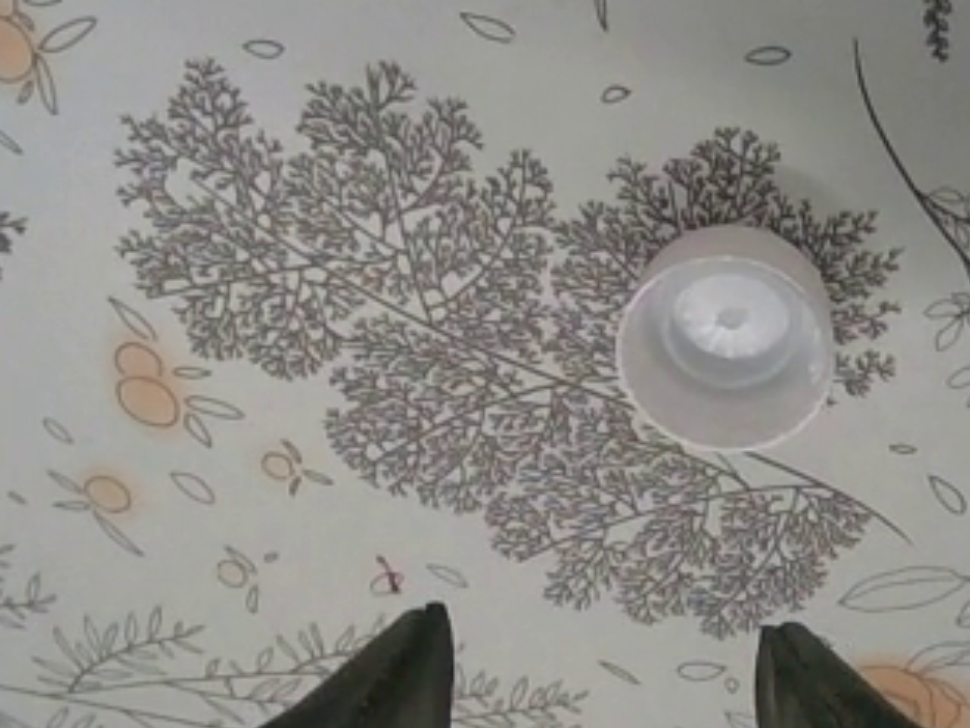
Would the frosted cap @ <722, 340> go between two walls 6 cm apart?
Yes
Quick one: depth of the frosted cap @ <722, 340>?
It's about 17.7 cm away.
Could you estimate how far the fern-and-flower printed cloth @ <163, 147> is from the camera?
Approximately 18.4 cm.
